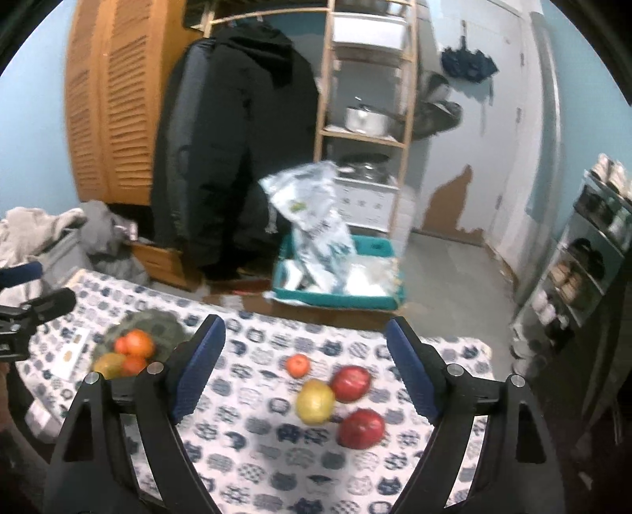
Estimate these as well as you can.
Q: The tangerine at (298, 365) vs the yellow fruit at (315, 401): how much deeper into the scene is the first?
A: ~6.6 centimeters
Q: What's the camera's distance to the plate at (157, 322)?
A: ~46.5 centimeters
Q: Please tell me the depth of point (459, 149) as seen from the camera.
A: ~126.6 centimeters
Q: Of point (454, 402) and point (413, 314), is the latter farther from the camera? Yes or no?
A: Yes
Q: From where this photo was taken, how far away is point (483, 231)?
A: ~152.9 centimeters
